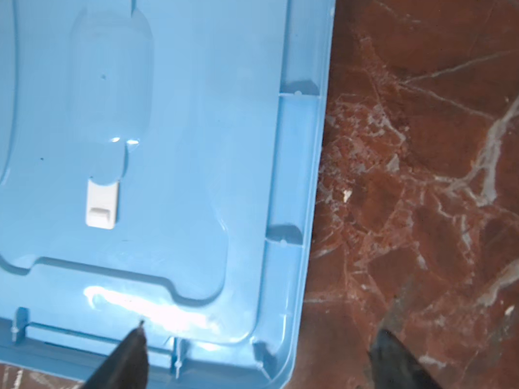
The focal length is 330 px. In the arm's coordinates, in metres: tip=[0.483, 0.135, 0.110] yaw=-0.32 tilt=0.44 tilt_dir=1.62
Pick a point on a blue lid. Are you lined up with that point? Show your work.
Blue lid: at (113, 90)
Where the gripper would land: (278, 242)
Gap right in the image ≈ -0.096 m
Gap up in the image ≈ 0.080 m
Image right, in the arm's axes = (cos(yaw), sin(yaw)) = (cos(-0.32), sin(-0.32)) = (0.949, -0.315)
Image up, in the arm's axes = (-sin(yaw), cos(yaw)) = (0.315, 0.949)
Move = gap right · image right + gap up · image up = -0.096 · (0.949, -0.315) + 0.080 · (0.315, 0.949) = (-0.066, 0.106) m
Target = tip + move = (0.483, 0.135) + (-0.066, 0.106) = (0.417, 0.241) m
Distance to move = √((-0.066)² + 0.106²) = 0.125 m
Lined up (within 0.02 m)? 0.125 ≥ 0.02, so no
